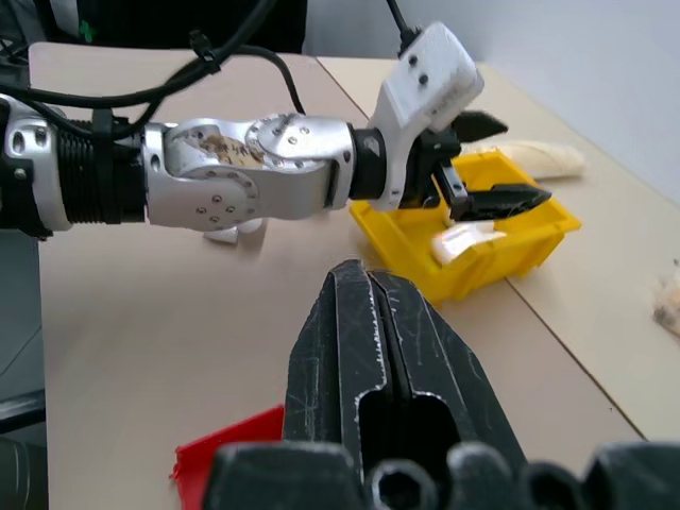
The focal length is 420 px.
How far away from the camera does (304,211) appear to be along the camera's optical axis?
0.891 feet

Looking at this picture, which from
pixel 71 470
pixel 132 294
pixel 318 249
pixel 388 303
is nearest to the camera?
pixel 388 303

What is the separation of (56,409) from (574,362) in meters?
0.380

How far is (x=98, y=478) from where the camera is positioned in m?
0.224

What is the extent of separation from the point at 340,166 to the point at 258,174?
5.1 centimetres

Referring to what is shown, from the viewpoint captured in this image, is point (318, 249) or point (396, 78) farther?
point (318, 249)

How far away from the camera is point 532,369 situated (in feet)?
1.109

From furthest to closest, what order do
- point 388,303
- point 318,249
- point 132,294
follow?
point 318,249
point 132,294
point 388,303

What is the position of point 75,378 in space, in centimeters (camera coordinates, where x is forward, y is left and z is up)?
(25.8, 16.1, -7.8)

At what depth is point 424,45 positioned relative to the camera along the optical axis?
0.770 ft

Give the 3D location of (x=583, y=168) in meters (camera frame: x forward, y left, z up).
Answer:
(0.588, -0.349, 0.120)

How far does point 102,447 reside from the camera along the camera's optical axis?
0.235 meters

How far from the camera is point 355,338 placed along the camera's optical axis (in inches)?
2.58

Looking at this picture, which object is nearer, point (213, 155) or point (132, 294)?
point (213, 155)

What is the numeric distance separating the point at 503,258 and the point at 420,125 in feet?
0.512

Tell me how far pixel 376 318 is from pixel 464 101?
208 millimetres

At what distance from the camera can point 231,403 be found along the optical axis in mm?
268

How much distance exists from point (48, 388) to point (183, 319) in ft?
0.290

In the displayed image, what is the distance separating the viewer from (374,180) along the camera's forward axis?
0.914ft

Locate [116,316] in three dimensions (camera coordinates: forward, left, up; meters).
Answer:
(0.293, 0.153, -0.044)

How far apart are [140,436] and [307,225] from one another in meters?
0.223

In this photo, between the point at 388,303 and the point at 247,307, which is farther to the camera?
the point at 247,307

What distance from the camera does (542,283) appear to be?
411mm
